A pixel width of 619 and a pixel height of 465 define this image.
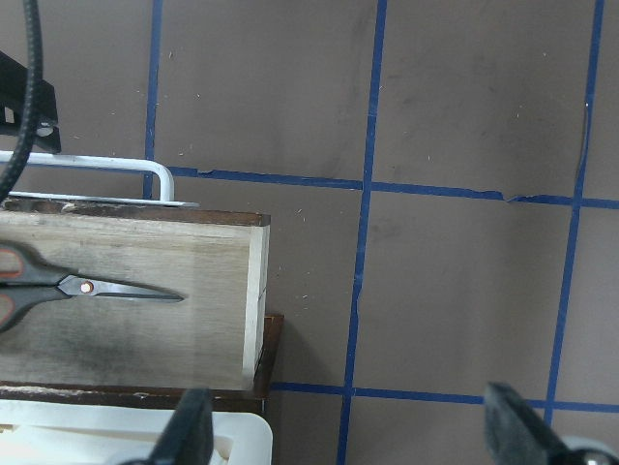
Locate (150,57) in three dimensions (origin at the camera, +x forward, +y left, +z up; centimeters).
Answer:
(48.7, 17.4, 19.2)

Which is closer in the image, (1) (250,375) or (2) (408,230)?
(1) (250,375)

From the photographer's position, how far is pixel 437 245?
50.5 cm

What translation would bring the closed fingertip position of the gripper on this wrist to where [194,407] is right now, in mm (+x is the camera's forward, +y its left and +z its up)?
(-29, 46, 7)

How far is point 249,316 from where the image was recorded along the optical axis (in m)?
0.342

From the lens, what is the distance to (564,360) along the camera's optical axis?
517 mm

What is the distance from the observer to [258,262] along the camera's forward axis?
34.0cm

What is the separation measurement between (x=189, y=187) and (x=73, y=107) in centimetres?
15.2

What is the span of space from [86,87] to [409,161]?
36.3cm

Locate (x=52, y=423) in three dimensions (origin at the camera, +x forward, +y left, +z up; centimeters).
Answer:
(29.3, 16.9, -12.4)

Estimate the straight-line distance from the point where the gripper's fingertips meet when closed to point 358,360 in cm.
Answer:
36.9

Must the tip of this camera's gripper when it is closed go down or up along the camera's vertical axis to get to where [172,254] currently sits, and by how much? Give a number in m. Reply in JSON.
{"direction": "up", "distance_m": 0.043}

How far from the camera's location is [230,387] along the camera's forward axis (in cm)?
34.2

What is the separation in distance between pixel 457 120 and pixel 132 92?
358 mm

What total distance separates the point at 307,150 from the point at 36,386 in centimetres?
32.9

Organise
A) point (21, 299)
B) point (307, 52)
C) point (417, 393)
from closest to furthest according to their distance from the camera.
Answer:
1. point (21, 299)
2. point (307, 52)
3. point (417, 393)

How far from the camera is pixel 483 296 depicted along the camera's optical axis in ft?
1.675

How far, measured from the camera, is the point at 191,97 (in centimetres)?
49.1

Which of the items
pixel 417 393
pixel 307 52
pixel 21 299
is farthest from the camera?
pixel 417 393

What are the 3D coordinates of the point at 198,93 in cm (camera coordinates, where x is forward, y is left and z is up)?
(49.1, 12.2, 15.4)

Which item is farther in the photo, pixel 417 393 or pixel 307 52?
pixel 417 393

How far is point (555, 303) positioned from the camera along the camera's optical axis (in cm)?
51.1

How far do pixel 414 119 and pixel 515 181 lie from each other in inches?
5.23

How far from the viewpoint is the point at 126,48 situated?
48.7 cm

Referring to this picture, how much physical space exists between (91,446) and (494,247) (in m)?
0.428

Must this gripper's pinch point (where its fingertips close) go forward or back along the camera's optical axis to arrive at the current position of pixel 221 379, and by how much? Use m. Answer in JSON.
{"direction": "forward", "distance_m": 0.185}
